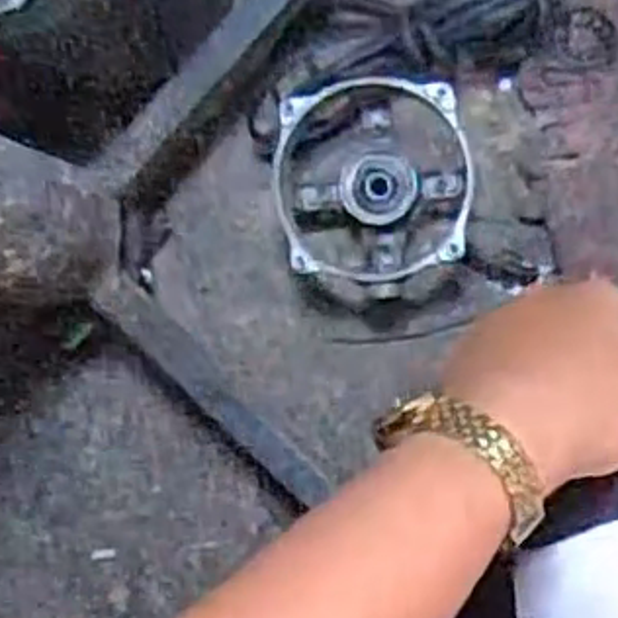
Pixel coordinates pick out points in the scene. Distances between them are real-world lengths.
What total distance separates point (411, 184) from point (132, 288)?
0.13m

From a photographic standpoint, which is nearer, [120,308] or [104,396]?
[120,308]

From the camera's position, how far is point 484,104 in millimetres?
509

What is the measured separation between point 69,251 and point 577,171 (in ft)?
0.70

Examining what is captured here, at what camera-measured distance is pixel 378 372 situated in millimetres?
520

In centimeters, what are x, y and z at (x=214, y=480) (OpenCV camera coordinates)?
(-4.3, 7.8, 52.4)

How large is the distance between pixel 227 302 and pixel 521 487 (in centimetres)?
23.9

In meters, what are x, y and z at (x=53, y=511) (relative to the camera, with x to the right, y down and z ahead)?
(-0.118, 0.095, 0.546)

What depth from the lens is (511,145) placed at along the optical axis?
0.51 m

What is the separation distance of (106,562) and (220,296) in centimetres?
13.3

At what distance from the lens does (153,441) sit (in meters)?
0.54

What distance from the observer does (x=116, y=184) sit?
0.48 meters

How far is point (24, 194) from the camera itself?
1.341ft

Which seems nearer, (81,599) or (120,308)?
(120,308)

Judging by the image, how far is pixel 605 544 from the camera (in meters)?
0.40

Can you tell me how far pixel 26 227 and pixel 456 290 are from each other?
195 millimetres

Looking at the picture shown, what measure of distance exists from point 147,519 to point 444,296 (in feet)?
0.56

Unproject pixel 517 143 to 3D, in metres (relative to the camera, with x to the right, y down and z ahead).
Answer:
(0.092, -0.073, 0.506)

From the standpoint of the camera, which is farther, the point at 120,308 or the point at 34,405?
the point at 34,405

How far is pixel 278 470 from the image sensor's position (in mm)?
469

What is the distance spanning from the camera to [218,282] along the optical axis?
1.752ft
